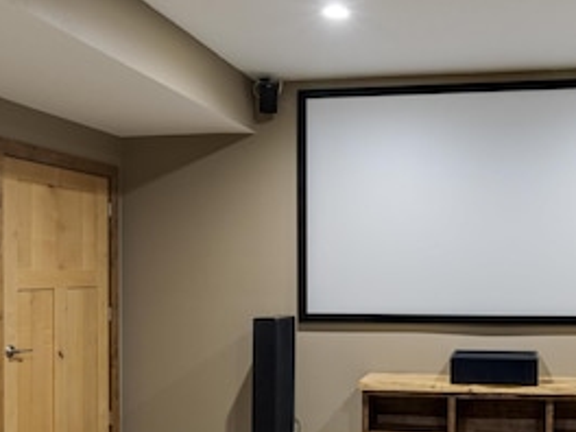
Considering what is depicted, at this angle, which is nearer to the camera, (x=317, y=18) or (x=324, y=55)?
(x=317, y=18)

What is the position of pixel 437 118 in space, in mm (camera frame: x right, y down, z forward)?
(1021, -658, 4502)

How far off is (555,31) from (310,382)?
2.81 m

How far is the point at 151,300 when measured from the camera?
517cm

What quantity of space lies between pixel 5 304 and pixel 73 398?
2.87 feet

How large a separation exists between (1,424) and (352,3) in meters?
3.00

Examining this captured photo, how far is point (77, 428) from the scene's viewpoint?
4778mm

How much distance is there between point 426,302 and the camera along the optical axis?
4463 mm

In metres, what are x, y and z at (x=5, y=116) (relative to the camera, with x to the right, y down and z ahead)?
(-1.53, -0.55, 4.28)

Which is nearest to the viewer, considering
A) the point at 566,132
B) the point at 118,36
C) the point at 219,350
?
the point at 118,36

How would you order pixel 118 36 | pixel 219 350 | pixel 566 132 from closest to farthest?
1. pixel 118 36
2. pixel 566 132
3. pixel 219 350

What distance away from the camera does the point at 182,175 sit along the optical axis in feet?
16.9

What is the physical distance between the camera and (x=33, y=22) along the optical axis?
2945mm

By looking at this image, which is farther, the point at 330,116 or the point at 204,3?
the point at 330,116

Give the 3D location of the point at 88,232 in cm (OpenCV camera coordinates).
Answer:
(-129, 12, 496)

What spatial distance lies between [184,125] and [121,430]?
7.39 ft

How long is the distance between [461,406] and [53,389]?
257 centimetres

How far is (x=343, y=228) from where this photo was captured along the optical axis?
469cm

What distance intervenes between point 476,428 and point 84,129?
10.7 ft

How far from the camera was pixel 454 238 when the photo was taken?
4413 millimetres

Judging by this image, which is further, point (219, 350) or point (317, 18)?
point (219, 350)

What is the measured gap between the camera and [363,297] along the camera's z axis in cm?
462

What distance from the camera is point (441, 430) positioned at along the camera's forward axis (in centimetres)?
427
